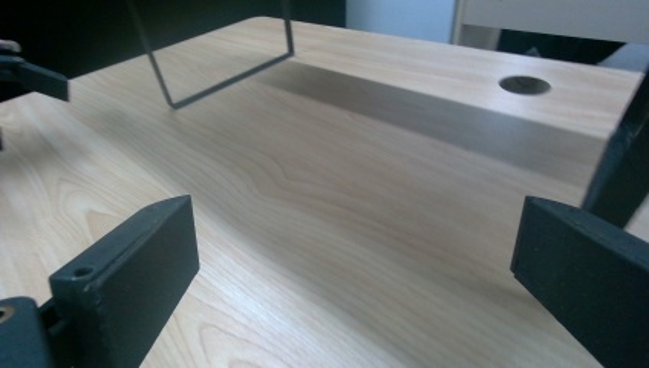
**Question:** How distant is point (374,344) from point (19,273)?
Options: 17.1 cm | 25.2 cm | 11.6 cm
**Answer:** 25.2 cm

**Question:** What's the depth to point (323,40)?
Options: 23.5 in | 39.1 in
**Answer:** 23.5 in

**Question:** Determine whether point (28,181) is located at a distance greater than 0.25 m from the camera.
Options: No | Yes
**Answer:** Yes

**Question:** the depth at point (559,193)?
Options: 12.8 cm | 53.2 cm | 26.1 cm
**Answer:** 26.1 cm

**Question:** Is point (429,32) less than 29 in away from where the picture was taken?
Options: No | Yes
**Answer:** No

